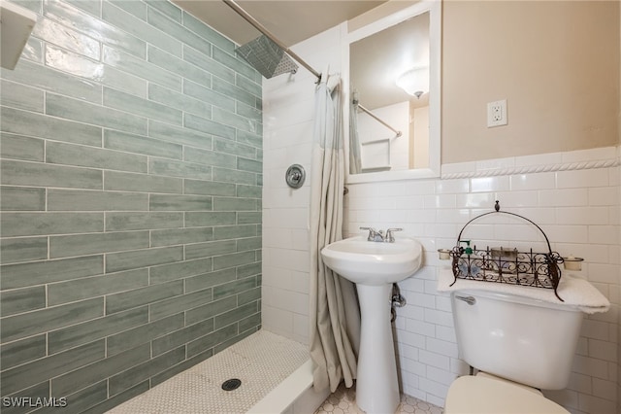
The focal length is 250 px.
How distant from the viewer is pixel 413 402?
4.19ft

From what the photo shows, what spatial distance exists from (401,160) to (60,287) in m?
1.70

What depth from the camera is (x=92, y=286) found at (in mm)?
1105

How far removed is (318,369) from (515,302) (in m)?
0.90

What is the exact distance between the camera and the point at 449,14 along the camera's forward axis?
125 cm

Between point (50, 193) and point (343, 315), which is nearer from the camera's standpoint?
point (50, 193)

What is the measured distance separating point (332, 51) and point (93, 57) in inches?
50.8

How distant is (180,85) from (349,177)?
1133 millimetres

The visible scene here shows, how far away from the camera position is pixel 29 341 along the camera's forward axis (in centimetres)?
95

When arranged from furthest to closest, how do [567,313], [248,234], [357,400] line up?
[248,234], [357,400], [567,313]

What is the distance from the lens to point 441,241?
1.24 m

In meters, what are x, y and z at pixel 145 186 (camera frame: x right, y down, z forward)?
(-0.86, -0.11, 1.28)

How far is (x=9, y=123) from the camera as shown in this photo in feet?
3.02

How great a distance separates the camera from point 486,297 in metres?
0.92

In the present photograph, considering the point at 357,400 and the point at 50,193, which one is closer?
the point at 50,193

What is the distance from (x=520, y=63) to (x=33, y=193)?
2.10 metres

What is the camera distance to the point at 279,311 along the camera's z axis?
1.82 m

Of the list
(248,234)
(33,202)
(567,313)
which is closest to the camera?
(567,313)

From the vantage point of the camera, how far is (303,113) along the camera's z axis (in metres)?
1.74

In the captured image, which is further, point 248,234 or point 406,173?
point 248,234

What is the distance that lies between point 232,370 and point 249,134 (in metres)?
1.54

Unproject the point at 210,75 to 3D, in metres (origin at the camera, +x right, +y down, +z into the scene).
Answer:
(-0.64, -0.84, 1.58)

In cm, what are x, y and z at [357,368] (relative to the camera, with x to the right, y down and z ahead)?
(24, 83, 126)
